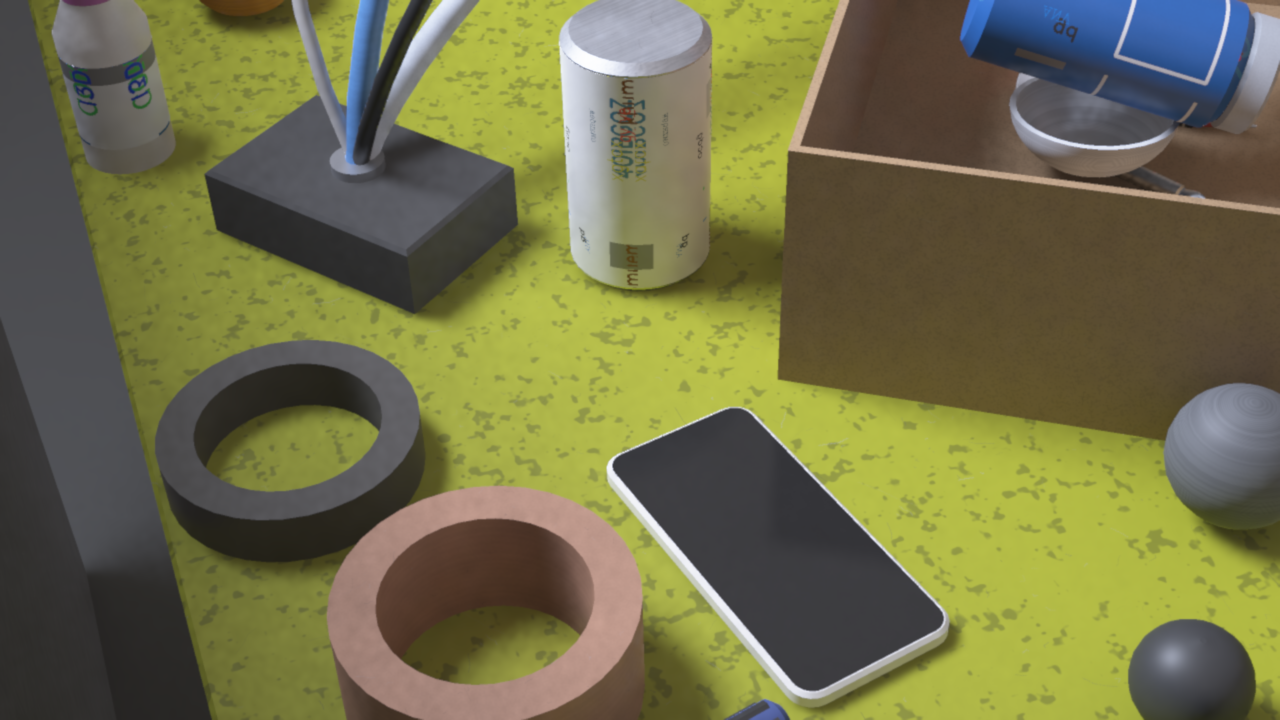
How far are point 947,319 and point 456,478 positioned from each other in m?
0.212

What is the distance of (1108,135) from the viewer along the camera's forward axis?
86.5 cm

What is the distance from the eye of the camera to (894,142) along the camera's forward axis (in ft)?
2.915

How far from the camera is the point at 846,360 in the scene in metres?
0.740

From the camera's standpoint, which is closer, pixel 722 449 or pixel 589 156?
pixel 722 449

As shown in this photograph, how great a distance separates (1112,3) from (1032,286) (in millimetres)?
172

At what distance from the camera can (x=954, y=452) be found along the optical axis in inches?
28.37

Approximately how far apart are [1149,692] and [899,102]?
0.411 m

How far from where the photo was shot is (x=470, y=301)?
80.2 cm

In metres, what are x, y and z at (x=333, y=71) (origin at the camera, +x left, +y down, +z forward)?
(0.169, -0.159, 0.956)

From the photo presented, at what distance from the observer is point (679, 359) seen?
0.768 metres

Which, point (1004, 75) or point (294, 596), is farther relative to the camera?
point (1004, 75)

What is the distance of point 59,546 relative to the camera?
4.191ft

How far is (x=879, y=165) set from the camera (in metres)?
0.672

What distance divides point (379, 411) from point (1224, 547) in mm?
344

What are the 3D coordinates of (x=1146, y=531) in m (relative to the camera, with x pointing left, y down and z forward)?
(-0.200, 0.068, 0.685)

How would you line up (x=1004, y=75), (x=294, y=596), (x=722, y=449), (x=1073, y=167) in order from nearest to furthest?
(x=294, y=596)
(x=722, y=449)
(x=1073, y=167)
(x=1004, y=75)
